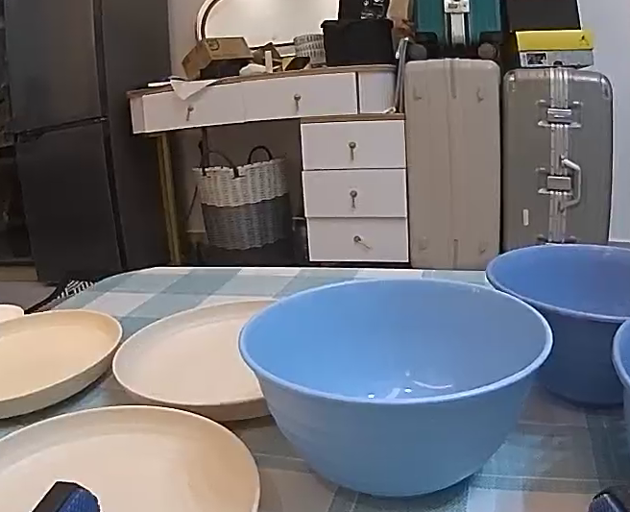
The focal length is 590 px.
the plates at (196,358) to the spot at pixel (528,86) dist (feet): 5.6
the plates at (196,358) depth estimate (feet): 1.7
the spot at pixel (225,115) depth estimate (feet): 7.3
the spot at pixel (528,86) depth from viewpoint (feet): 6.1
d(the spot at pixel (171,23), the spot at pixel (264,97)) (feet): 3.0
